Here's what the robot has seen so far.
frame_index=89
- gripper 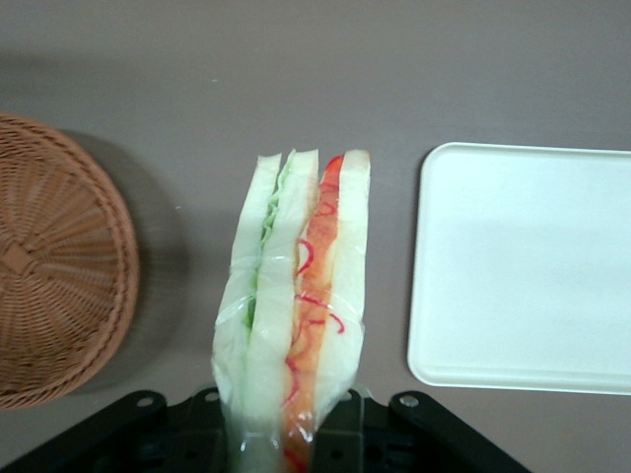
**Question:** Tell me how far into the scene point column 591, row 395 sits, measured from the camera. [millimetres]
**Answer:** approximately 430 mm

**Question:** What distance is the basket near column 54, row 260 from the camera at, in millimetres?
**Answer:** approximately 405 mm

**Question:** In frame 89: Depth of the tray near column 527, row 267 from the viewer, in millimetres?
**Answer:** approximately 418 mm

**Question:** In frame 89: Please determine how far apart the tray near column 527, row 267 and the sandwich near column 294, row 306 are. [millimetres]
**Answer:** approximately 379 mm

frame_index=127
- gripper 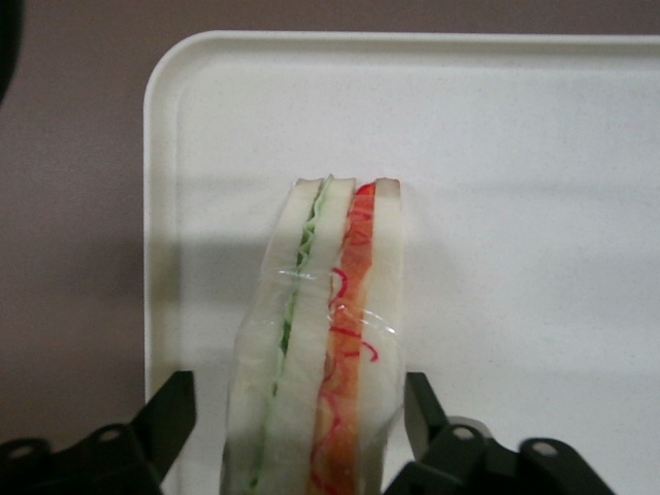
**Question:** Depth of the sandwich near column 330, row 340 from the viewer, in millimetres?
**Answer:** approximately 130 mm

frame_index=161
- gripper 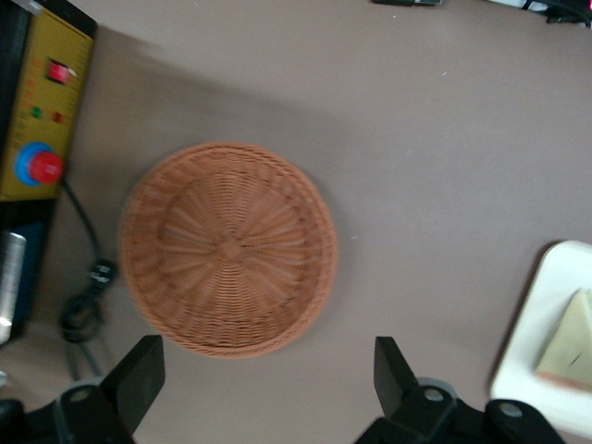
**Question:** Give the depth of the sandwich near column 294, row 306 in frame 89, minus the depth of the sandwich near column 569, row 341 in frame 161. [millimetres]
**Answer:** -392 mm

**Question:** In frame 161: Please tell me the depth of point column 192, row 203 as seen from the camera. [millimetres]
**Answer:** approximately 513 mm

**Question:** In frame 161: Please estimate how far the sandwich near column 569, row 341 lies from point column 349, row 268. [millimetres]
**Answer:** approximately 333 mm

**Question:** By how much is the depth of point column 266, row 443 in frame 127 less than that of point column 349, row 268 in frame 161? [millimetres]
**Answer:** 405 mm

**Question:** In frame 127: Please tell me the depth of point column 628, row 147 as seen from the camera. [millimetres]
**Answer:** approximately 179 mm

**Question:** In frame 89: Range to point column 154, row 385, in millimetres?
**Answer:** approximately 435 mm

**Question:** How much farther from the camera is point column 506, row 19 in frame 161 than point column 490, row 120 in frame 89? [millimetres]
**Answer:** 69 mm

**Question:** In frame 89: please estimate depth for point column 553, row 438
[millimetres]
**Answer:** approximately 435 mm

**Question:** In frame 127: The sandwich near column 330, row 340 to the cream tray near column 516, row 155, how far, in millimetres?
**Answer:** approximately 123 mm

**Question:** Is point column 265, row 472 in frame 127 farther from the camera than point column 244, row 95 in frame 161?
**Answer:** no

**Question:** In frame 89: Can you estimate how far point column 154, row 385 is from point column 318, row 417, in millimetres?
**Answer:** approximately 396 mm

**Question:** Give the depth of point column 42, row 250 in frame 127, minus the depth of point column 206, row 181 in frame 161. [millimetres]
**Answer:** -306 mm

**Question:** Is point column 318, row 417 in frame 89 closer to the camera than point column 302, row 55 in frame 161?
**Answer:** yes

